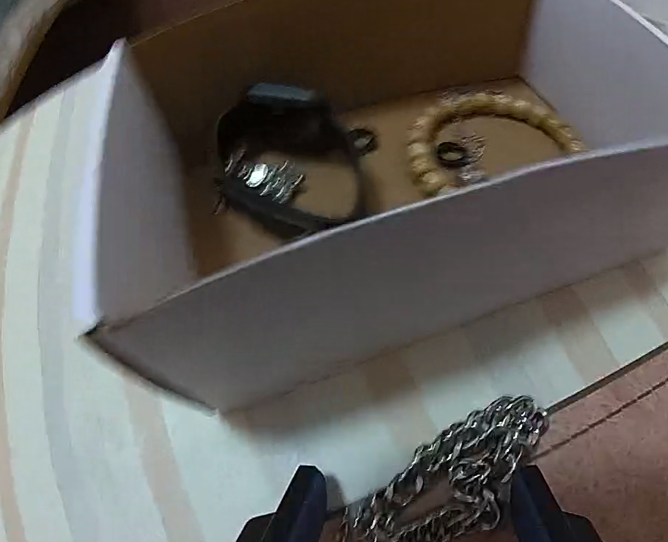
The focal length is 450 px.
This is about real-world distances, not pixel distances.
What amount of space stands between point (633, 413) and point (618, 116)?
0.11 m

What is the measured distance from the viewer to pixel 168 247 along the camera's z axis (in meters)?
0.14

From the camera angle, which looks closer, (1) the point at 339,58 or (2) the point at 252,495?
(2) the point at 252,495

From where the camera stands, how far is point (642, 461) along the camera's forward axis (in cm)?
10.7

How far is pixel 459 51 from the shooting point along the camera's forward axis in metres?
0.18

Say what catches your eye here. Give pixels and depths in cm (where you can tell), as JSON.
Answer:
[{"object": "open white cardboard box", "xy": [413, 272], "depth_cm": 10.0}, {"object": "silver chain", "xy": [457, 484]}, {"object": "beaded bracelet", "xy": [487, 132]}, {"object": "black watch", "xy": [281, 154], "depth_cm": 17.5}]

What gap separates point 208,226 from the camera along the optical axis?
0.561 feet

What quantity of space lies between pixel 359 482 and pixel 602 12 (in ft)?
0.60

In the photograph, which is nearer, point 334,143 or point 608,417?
point 608,417

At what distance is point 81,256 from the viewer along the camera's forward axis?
0.09 m

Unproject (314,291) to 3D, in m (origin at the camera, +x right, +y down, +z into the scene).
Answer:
(-0.004, 0.004, 0.093)

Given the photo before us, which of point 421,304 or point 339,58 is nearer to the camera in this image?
point 421,304

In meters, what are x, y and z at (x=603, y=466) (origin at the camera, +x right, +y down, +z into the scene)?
(0.081, 0.058, 0.109)

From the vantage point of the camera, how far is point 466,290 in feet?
0.39

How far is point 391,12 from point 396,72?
0.101 feet

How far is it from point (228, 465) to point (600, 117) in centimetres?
18.7

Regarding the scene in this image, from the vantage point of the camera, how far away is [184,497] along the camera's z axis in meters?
0.12

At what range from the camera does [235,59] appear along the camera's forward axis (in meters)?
0.16
